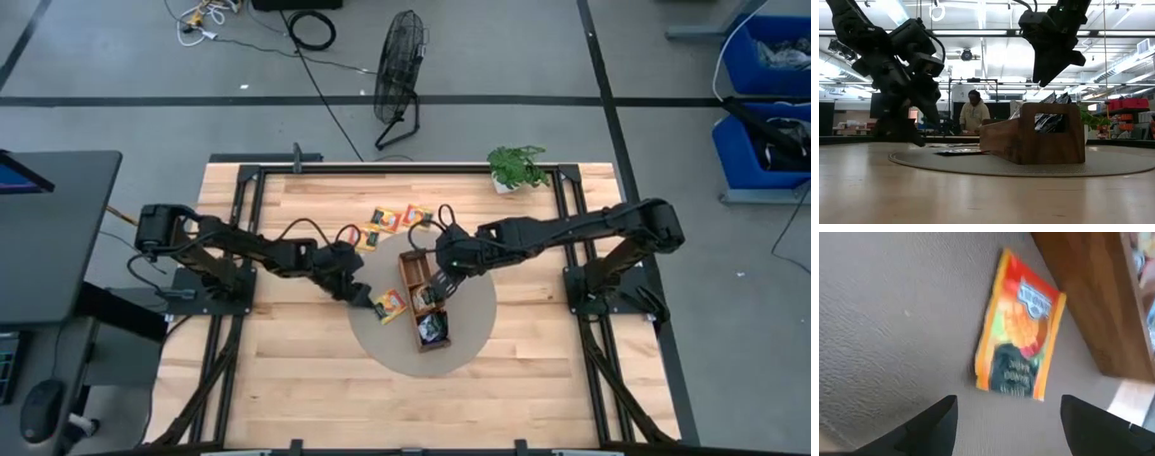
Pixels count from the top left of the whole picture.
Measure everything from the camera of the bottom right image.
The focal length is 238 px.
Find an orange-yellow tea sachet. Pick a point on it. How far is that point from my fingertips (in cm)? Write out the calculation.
Where the fingertips would meet: at (1011, 407), depth ≈ 11.0 cm
Orange-yellow tea sachet: at (1019, 327), depth ≈ 13.3 cm
Forward = object depth - fingertip depth = 13.3 - 11.0 = 2.3 cm
Right of the fingertips ≈ 0.7 cm
Down from the fingertips ≈ -4.1 cm
Total distance = √(forward² + right² + down²) = √(2.3² + 0.7² + (-4.1)²) = 4.8 cm
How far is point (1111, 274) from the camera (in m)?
0.13
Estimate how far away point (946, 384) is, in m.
0.12
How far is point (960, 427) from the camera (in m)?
0.13
